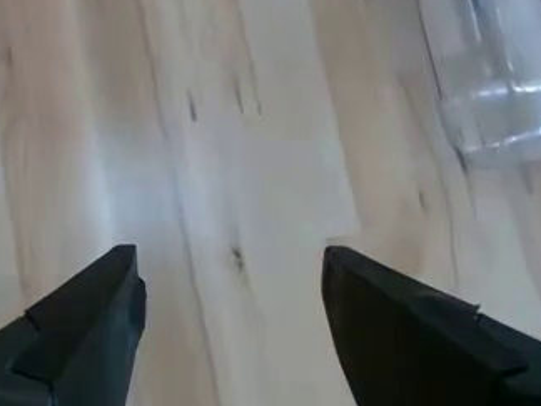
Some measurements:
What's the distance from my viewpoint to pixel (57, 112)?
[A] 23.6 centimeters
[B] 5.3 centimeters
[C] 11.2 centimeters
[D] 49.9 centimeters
A
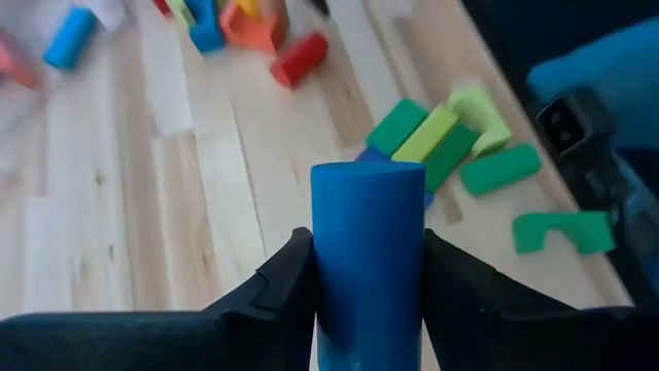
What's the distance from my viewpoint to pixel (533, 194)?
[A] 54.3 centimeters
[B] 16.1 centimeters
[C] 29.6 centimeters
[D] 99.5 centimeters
C
